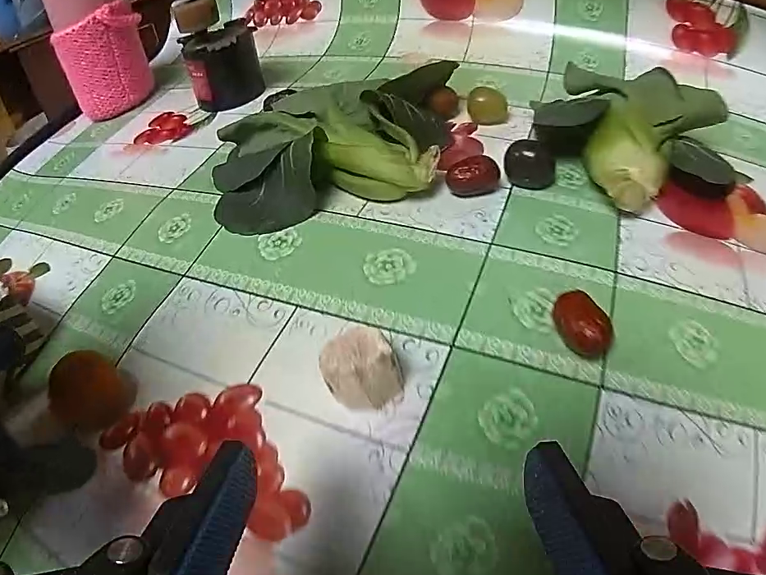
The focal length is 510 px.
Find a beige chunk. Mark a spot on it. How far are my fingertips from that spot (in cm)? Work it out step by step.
Where the fingertips would meet: pixel (391, 456), depth: about 12.9 cm
Beige chunk: pixel (358, 362), depth: about 16.6 cm
Ahead = object depth - fingertip depth = 16.6 - 12.9 = 3.7 cm
Right of the fingertips: about -1.1 cm
Down from the fingertips: about -2.2 cm
Straight-line distance = sqrt(ahead^2 + right^2 + down^2) = sqrt(3.7^2 + (-1.1)^2 + (-2.2)^2) = 4.4 cm
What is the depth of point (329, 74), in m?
0.374
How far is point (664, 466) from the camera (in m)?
0.149
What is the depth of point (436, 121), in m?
0.277
